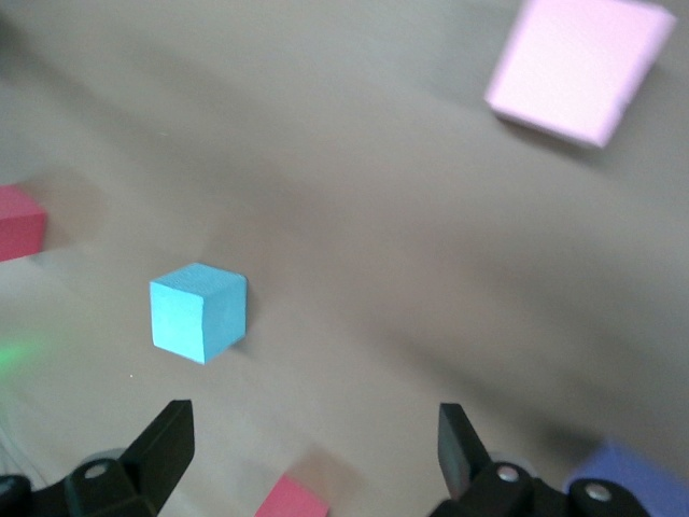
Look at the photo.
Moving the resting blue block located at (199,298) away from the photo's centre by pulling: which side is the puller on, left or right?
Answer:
left
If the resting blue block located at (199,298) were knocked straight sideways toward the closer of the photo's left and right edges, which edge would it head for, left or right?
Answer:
left
